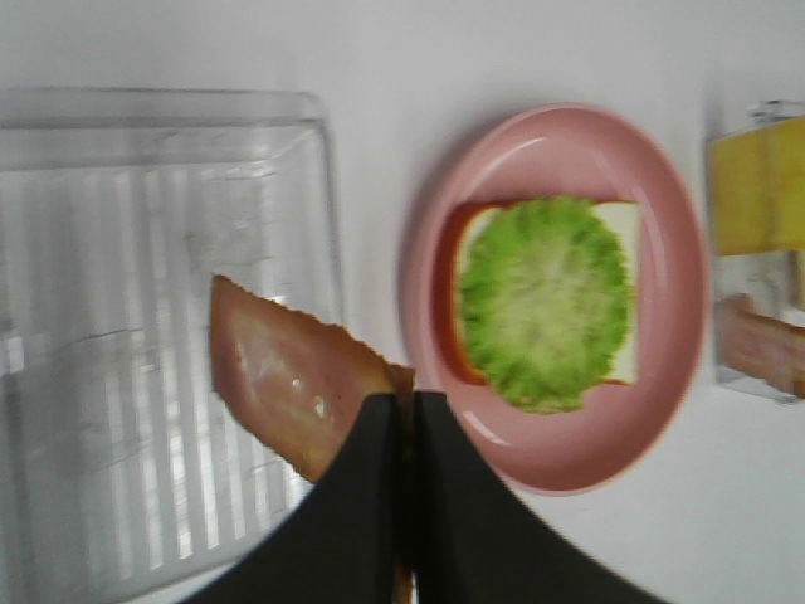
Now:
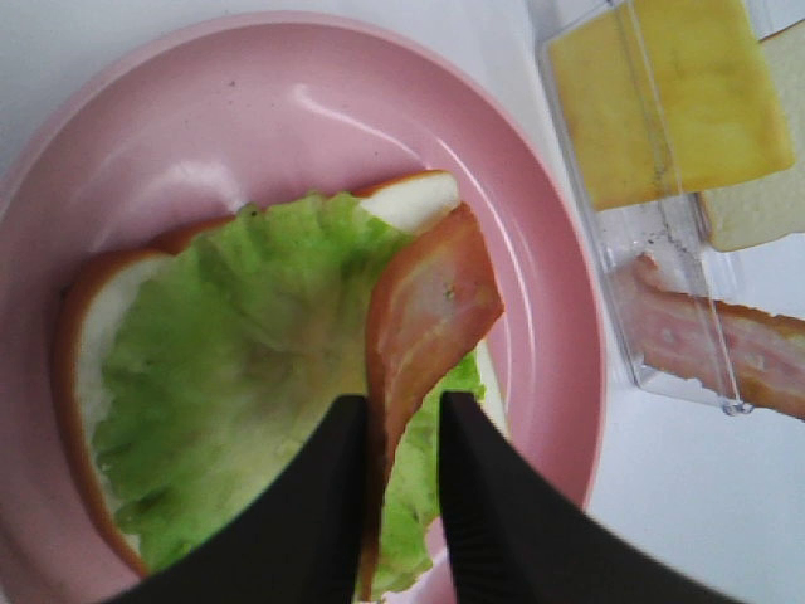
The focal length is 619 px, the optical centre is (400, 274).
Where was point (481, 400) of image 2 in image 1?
[624, 335]
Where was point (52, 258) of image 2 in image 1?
[453, 199]
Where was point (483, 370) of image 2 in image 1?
[630, 320]
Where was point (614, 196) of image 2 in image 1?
[733, 247]
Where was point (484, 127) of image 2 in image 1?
[662, 183]
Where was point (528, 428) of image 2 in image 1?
[645, 370]
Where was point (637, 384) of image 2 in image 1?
[720, 381]
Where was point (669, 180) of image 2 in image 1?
[772, 240]
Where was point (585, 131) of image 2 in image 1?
[723, 201]
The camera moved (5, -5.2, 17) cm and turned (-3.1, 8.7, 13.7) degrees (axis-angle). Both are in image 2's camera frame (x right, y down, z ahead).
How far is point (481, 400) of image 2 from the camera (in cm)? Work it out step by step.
Match in image 1: (624, 335)
Lens distortion: small
Corrected for the turn = (624, 335) rotated by (3.1, -8.7, -13.7) degrees = (527, 258)
Disparity in y = 258 - 400 = -142 px
Pixels from centre = 258 - 274 = -16 px
Depth = (focal length · move down - pixels from centre · move ahead) / disparity = (619 · (-5.2) - (-16) · 17) / (-142) = (-3218.8 - (-272)) / (-142) = -2946.8 / (-142) = 20.8 cm
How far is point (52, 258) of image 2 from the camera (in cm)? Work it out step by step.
Match in image 1: (453, 199)
Lens distortion: small
Corrected for the turn = (453, 199) rotated by (3.1, -8.7, -13.7) degrees = (336, 166)
Disparity in x = 336 - 52 = 284 px
Pixels from centre = 336 - 400 = -64 px
Depth = (focal length · move right - pixels from centre · move ahead) / disparity = (619 · 5 - (-64) · 17) / 284 = (3095 - (-1088)) / 284 = 4183 / 284 = 14.7 cm
